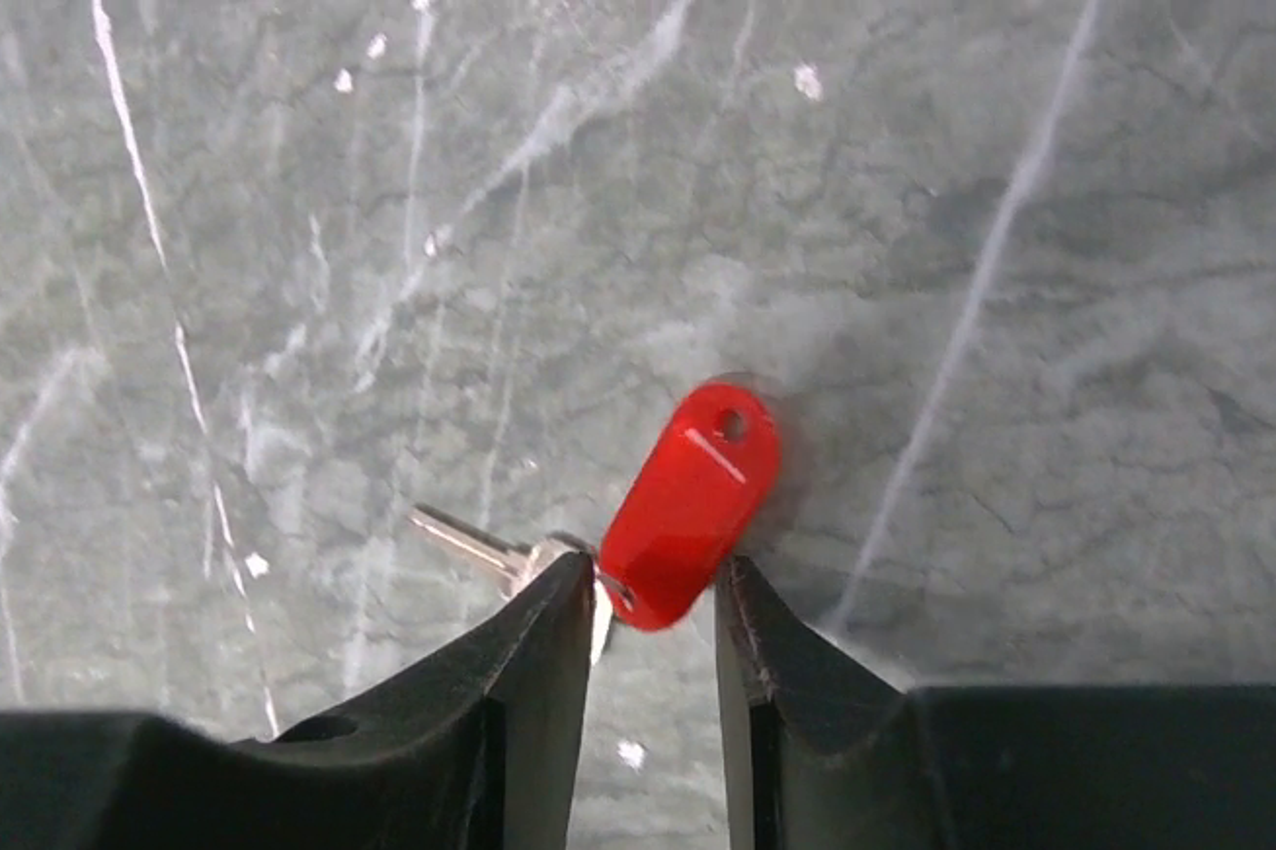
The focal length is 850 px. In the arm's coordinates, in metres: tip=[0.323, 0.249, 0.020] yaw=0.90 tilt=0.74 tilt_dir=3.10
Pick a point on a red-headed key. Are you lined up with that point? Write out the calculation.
Red-headed key: at (705, 482)
Spot straight below the gripper: (655, 570)
Gap right in the image: about 0.009 m
Gap up in the image: about 0.017 m
Image right, in the arm's axes = (cos(yaw), sin(yaw)) = (cos(0.90), sin(0.90)) = (0.622, 0.783)
Image up, in the arm's axes = (-sin(yaw), cos(yaw)) = (-0.783, 0.622)
Move = gap right * image right + gap up * image up = 0.009 * (0.622, 0.783) + 0.017 * (-0.783, 0.622) = (-0.008, 0.018) m
Target = tip + move = (0.323, 0.249) + (-0.008, 0.018) = (0.315, 0.267) m
Distance to move = sqrt((-0.008)^2 + 0.018^2) = 0.01970 m
Lined up (within 0.02 m)? 0.01970 < 0.02, so yes
